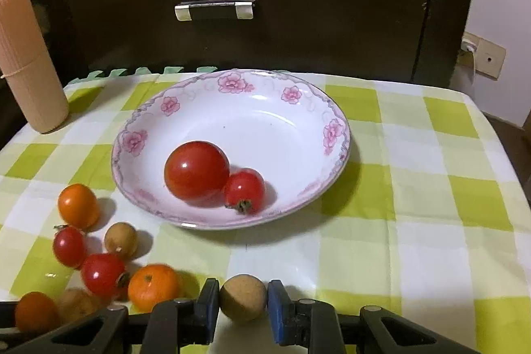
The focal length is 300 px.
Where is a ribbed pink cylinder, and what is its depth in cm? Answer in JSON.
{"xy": [25, 83], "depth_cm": 24.0}
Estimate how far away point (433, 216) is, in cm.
19.2
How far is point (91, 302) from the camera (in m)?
0.161
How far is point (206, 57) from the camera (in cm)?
33.3
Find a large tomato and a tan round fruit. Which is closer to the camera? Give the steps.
Large tomato: at (197, 170), depth ≈ 18.6 cm
Tan round fruit: at (242, 300), depth ≈ 13.2 cm
Depths: 13.2 < 18.6
Answer: tan round fruit
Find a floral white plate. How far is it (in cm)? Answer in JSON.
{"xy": [274, 124], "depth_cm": 25.5}
